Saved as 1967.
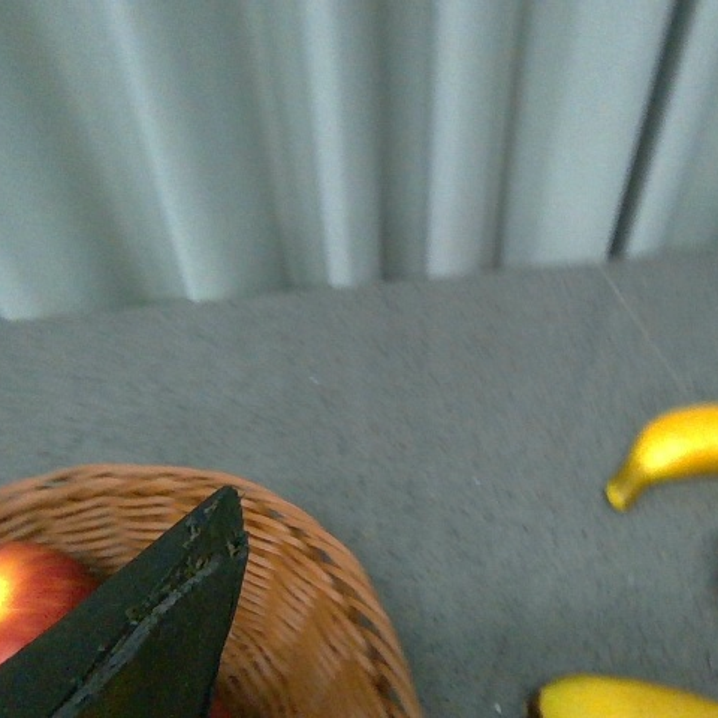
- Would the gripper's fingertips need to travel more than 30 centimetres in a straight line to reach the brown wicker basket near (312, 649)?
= No
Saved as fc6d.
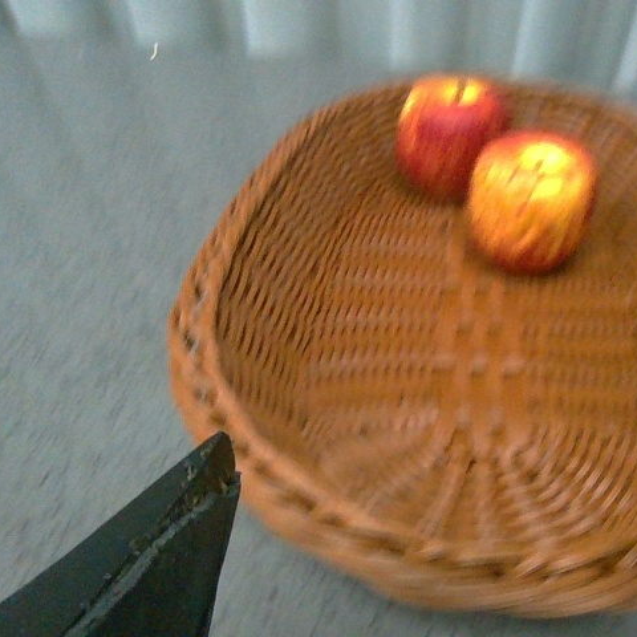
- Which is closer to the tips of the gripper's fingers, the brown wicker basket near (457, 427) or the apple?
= brown wicker basket
